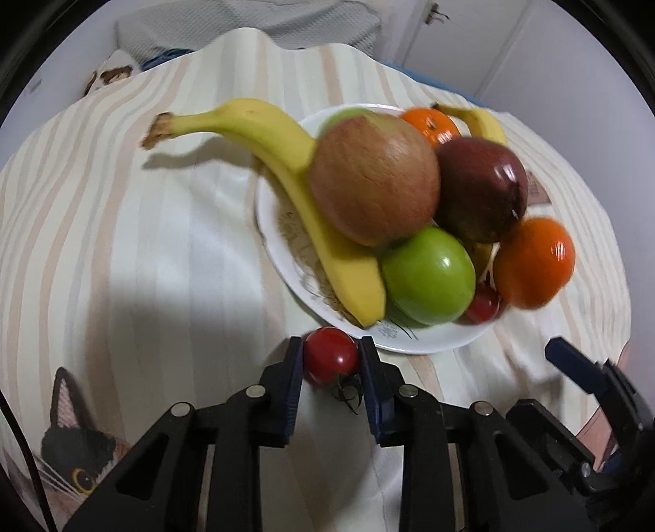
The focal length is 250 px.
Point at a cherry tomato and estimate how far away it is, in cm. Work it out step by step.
Pixel: (330, 355)
Endpoints: (314, 331), (341, 376)
Apparent size = √((341 - 314)² + (376 - 331)²) = 52 px
Physical size ≈ 2.3 cm
Distance from the camera = focal length × physical size / apparent size = 250 × 2.3 / 52 = 11.1 cm
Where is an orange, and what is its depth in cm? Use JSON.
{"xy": [535, 259], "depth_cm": 9.8}
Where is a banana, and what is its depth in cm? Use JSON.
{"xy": [483, 124], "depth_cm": 14.8}
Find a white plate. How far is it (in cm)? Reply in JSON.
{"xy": [290, 248], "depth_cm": 13.2}
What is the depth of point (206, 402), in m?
0.09
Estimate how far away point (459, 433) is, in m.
0.06
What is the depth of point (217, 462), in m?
0.05
